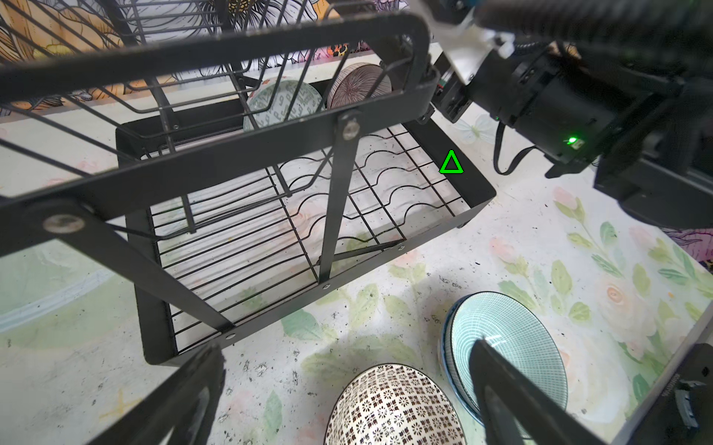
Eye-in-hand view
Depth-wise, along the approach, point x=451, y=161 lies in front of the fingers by 0.31 meters.
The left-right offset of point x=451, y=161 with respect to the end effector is 0.16 meters right.
